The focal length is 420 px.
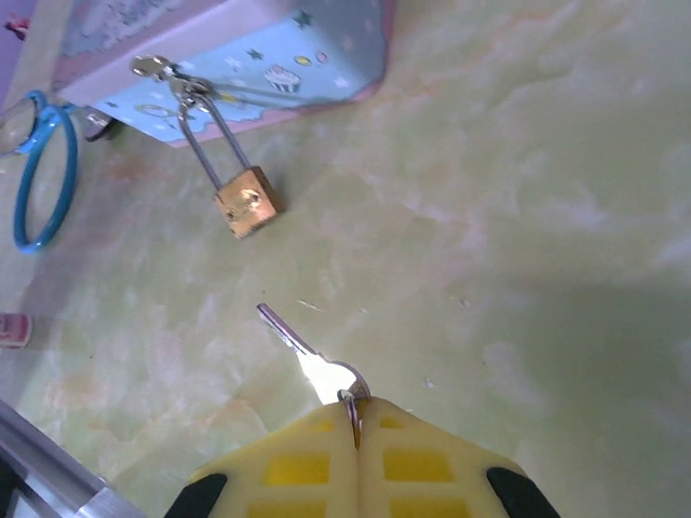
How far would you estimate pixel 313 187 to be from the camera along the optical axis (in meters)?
0.203

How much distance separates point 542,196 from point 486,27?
78 millimetres

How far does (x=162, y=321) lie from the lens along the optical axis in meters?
0.249

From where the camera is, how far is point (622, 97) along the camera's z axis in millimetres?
135

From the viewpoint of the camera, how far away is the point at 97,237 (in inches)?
12.63

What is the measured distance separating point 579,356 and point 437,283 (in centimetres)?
5.2

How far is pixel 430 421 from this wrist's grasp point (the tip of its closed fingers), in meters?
0.063

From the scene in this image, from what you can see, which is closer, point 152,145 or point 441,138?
point 441,138

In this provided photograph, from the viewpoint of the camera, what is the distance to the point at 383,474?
0.212ft

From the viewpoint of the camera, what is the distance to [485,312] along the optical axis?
0.145m

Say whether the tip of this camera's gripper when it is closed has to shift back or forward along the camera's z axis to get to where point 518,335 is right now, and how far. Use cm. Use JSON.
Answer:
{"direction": "forward", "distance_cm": 4.4}

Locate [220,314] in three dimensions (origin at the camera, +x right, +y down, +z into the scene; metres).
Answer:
(-0.067, 0.029, 0.221)

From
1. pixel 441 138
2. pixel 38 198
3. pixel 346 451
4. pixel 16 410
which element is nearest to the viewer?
pixel 346 451

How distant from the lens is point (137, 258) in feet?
0.920

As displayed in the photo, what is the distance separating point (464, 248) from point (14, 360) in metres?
0.396

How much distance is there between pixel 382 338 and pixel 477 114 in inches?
3.72

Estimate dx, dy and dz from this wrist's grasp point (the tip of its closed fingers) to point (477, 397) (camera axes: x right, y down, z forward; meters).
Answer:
(0.041, 0.009, 0.047)

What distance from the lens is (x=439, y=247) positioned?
159mm

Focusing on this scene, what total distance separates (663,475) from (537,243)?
0.236 ft

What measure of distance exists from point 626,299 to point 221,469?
11.8 cm

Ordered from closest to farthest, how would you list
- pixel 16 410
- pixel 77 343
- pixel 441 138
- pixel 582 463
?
pixel 582 463, pixel 441 138, pixel 77 343, pixel 16 410

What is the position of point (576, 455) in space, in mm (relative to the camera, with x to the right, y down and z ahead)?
(66, 57, 121)

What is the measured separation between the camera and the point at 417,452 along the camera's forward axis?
0.072m

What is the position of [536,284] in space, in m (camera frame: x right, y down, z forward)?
(0.061, 0.008, 0.137)

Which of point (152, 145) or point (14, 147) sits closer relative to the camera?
point (152, 145)

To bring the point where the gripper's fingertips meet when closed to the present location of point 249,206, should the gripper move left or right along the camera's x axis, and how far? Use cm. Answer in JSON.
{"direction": "left", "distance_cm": 4.9}

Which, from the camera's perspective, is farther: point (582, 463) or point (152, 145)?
point (152, 145)
